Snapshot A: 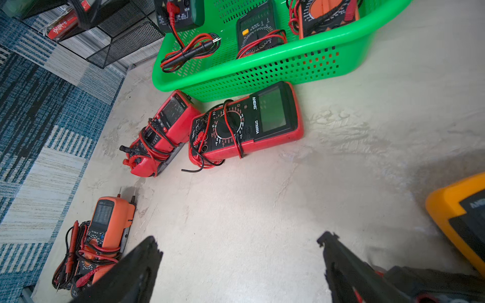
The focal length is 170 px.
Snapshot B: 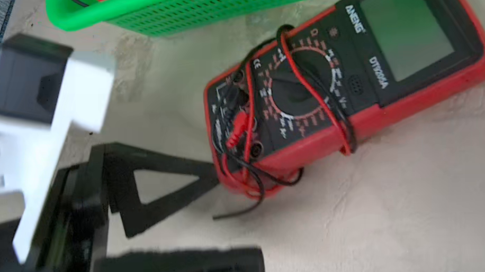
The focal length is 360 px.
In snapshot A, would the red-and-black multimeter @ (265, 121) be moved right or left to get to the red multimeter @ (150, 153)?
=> Left
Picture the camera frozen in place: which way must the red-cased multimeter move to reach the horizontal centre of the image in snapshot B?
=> Left
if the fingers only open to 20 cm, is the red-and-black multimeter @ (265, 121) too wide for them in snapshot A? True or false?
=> False
